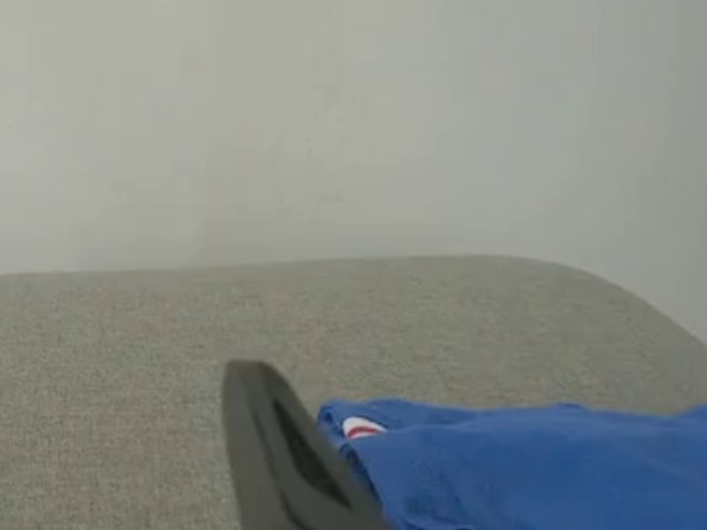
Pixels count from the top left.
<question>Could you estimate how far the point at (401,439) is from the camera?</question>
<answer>Depth: 0.308m.</answer>
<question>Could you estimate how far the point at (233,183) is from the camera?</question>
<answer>Depth: 0.627m.</answer>
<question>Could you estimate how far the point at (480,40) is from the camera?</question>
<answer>Depth: 0.633m.</answer>
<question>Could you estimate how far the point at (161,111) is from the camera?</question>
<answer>Depth: 0.587m.</answer>
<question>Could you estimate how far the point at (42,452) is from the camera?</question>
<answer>Depth: 0.316m.</answer>
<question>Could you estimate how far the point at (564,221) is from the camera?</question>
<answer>Depth: 0.718m.</answer>
